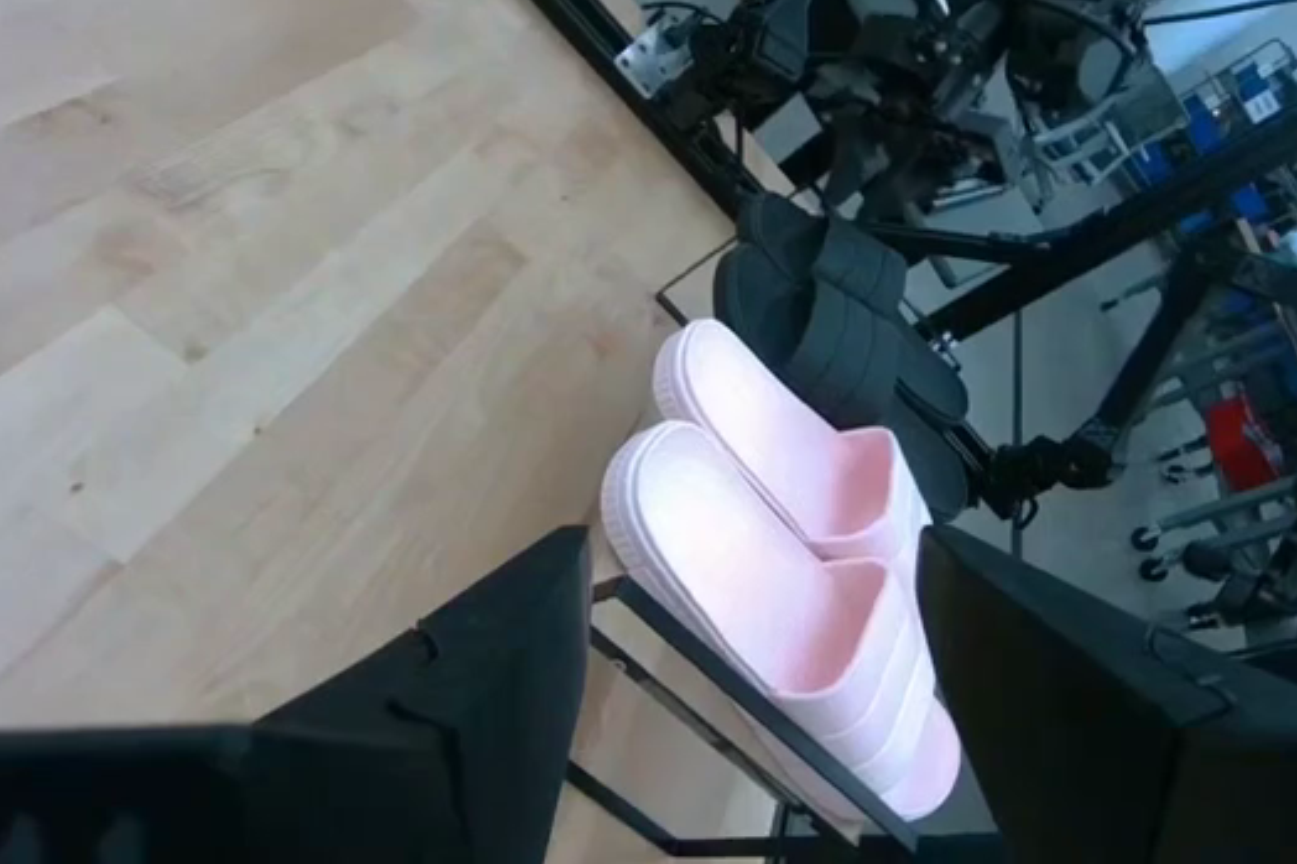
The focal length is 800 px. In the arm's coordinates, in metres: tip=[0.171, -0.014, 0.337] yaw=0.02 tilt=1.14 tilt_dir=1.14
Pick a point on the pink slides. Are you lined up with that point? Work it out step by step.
Pink slides: at (788, 545)
Spot straight below the gripper: (122, 837)
Gap right in the image ≈ 0.215 m
Gap up in the image ≈ 0.139 m
Image right, in the arm's axes = (cos(yaw), sin(yaw)) = (cos(0.02), sin(0.02)) = (1.000, 0.020)
Image up, in the arm's axes = (-sin(yaw), cos(yaw)) = (-0.020, 1.000)
Move = gap right × image right + gap up × image up = 0.215 × (1.000, 0.020) + 0.139 × (-0.020, 1.000) = (0.212, 0.143) m
Target = tip + move = (0.171, -0.014) + (0.212, 0.143) = (0.383, 0.129) m
Distance to move = √(0.212² + 0.143²) = 0.256 m
Lined up (within 0.02 m)? 0.256 ≥ 0.02, so no
